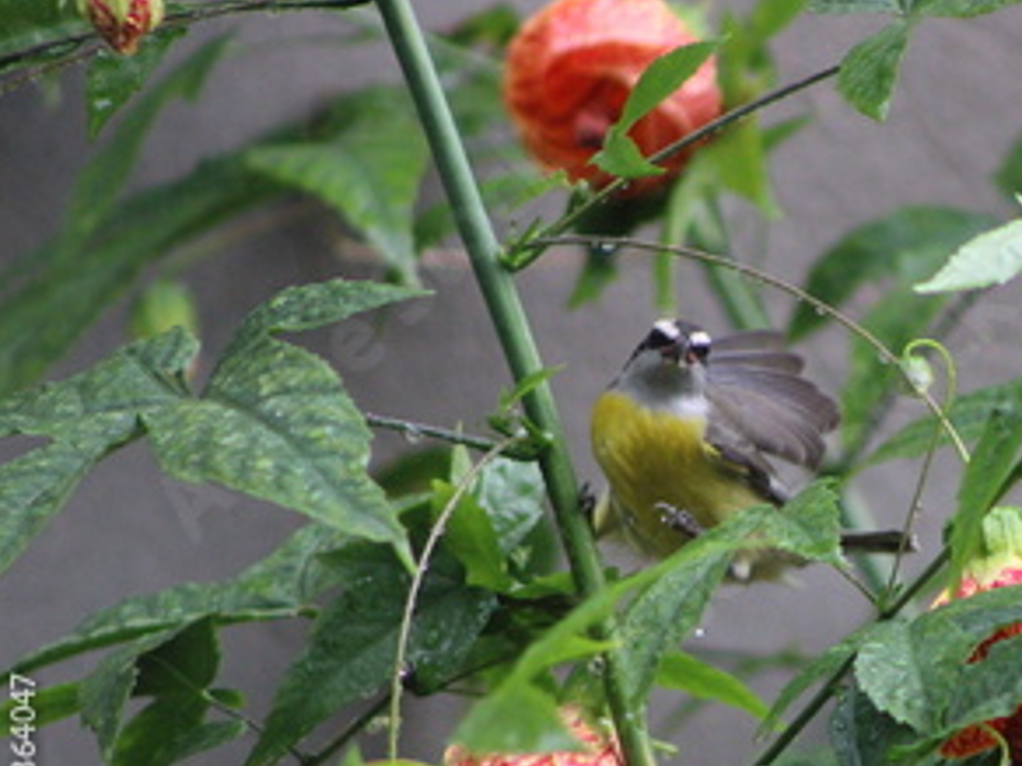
Question: Check whether the width of the bird at (712, 442) is under 5.3 in.
Answer: yes

Question: Estimate depth: the green leaf at (201, 603). Answer in inches. Number only.
Answer: 26.9

